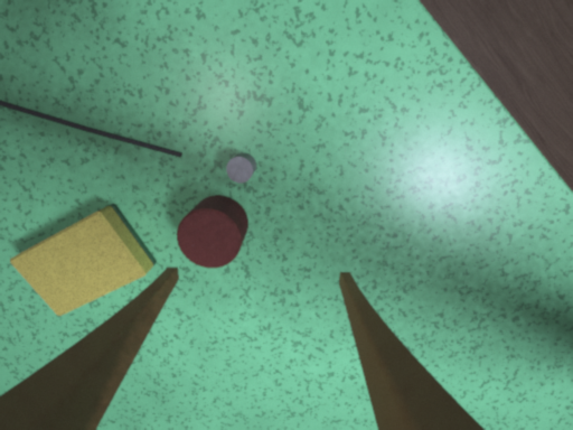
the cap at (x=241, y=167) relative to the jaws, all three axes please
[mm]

Should be 21 millimetres to the left, 36 millimetres up and 98 millimetres forward.

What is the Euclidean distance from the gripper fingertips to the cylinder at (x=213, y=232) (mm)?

Approximately 92 millimetres.

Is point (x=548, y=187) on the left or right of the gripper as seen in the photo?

Right for point (x=548, y=187).

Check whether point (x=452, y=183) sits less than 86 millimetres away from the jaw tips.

no

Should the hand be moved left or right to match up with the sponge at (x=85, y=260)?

Left, no doubt.

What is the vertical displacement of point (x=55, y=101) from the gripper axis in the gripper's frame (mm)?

83 millimetres up in the tool frame.

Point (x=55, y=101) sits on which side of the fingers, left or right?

It's left for point (x=55, y=101).

